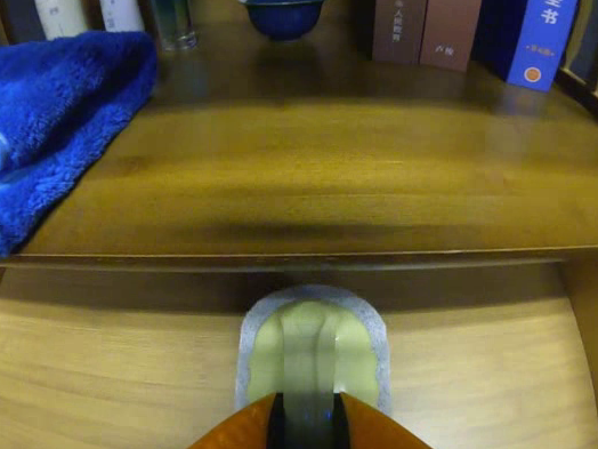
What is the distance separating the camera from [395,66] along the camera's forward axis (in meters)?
0.257

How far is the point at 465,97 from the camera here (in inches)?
8.84

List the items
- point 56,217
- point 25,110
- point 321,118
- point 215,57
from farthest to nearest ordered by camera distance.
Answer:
1. point 215,57
2. point 321,118
3. point 56,217
4. point 25,110

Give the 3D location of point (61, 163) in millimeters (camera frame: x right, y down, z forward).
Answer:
(-118, -37, 157)

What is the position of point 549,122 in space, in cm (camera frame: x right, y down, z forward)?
(17.1, -8.4, 20.7)

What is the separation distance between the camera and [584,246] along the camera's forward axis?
133 millimetres

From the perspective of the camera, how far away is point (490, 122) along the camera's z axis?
202 mm

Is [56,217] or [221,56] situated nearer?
[56,217]

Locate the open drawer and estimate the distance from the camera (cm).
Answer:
(85, 384), 20.7 cm

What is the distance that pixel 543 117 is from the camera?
8.35 inches

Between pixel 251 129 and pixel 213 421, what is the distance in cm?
19.6

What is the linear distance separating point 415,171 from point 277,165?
65 millimetres

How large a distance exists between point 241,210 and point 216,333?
12.6 cm

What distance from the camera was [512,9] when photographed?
19.7 cm

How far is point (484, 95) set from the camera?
0.229 meters

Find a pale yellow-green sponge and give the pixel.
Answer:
[314, 355]

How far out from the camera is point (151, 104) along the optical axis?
0.746 feet

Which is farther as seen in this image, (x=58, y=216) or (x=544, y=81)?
(x=544, y=81)

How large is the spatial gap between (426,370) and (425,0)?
28.7 cm
